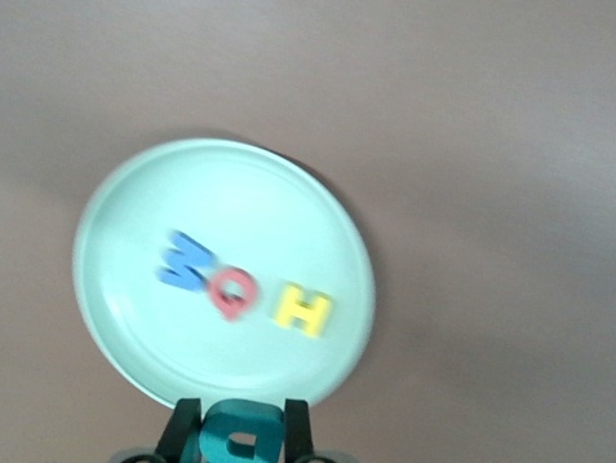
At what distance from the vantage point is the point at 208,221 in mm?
338

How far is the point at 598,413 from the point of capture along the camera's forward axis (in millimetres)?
354

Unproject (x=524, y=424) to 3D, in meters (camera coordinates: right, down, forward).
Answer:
(0.155, 0.138, 0.361)

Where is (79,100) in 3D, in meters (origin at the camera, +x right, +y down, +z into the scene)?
(-0.153, -0.088, 0.327)

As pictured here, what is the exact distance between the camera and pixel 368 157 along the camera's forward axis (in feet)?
1.053

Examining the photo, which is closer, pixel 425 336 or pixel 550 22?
pixel 550 22

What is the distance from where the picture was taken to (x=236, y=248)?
1.118 ft

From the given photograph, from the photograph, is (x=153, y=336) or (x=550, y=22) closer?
(x=550, y=22)

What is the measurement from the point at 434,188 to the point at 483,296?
0.081m

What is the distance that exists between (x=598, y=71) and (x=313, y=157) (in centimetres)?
16.8

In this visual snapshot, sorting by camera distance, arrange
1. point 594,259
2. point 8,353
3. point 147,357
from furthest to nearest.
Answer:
1. point 8,353
2. point 147,357
3. point 594,259

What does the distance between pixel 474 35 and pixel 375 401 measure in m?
0.251

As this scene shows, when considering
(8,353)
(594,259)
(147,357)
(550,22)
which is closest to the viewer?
(550,22)

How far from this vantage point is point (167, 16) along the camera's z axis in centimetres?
30.8

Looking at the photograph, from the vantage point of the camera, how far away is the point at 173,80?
0.318 meters

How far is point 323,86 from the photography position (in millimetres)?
312

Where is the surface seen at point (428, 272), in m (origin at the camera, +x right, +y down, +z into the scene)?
(0.079, 0.027, 0.338)

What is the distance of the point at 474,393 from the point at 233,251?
0.198 meters

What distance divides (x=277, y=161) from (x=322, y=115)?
0.044 metres

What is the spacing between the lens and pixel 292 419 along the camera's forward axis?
0.468 ft

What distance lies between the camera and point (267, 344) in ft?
1.170

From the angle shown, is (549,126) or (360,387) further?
(360,387)

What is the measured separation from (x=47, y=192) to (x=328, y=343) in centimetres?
22.7
